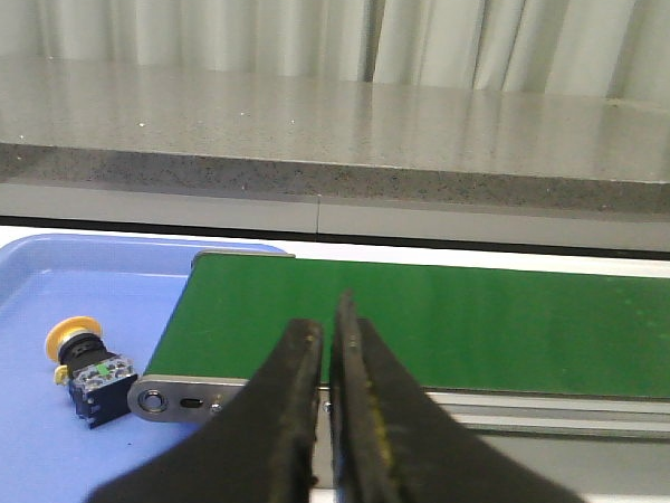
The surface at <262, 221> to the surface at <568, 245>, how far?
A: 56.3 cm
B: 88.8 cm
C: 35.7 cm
C
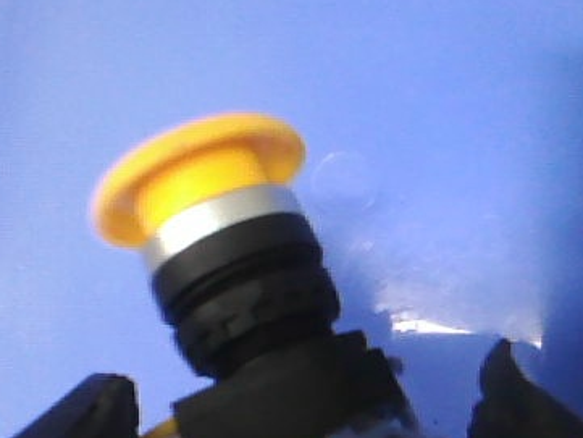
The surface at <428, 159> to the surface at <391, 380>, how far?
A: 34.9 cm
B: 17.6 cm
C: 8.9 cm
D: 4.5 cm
C
